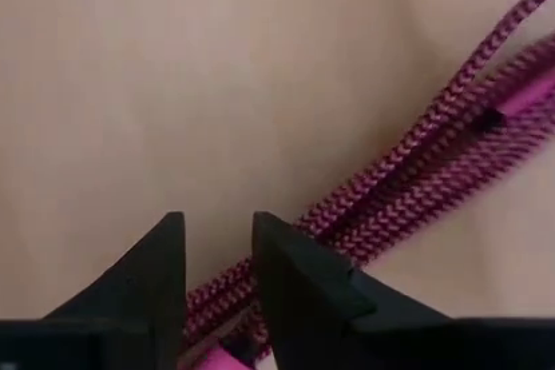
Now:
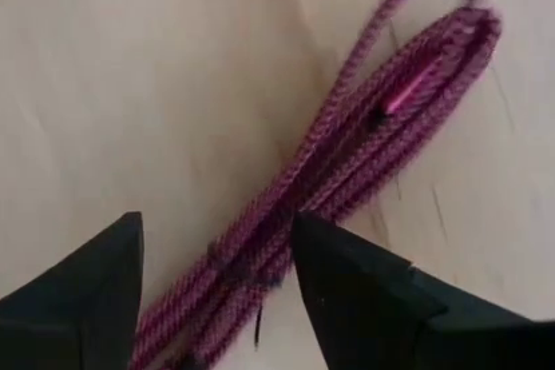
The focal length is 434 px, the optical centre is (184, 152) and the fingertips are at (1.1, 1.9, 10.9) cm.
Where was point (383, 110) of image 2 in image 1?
[499, 110]
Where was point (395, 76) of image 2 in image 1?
[516, 79]
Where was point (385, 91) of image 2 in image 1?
[504, 92]
